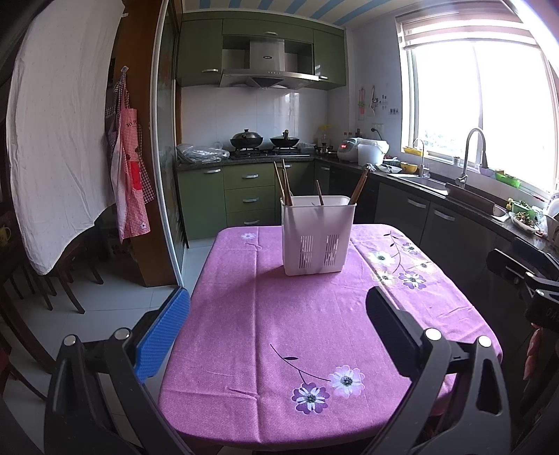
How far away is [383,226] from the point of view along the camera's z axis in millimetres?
699

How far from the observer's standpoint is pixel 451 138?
1.177 meters

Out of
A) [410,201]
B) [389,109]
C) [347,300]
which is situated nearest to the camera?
[347,300]

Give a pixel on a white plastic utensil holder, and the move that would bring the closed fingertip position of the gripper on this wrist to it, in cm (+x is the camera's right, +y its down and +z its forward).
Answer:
(317, 235), offset (8.0, -2.3, 29.1)

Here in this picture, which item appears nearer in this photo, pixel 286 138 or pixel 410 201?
pixel 410 201

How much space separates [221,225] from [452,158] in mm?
2111

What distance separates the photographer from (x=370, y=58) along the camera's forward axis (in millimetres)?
1547

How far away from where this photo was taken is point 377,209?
129.4cm

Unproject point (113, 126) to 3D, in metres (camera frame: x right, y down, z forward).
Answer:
(-0.981, -0.617, 0.894)

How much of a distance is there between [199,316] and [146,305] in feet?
4.185

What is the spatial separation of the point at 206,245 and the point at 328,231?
5.954 ft

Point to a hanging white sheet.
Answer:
(59, 133)

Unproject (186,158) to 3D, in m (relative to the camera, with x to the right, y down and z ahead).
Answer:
(-0.811, -0.634, 1.716)

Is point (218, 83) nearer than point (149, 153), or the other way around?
point (149, 153)

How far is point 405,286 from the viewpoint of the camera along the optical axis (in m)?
0.407

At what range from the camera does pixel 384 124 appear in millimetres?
1694

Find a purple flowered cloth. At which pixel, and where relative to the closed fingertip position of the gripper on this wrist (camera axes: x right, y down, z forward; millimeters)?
(307, 336), offset (50, 137, 184)

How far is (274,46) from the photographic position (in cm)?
162.7

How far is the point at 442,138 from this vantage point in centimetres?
125.6

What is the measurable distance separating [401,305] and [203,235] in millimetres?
1934
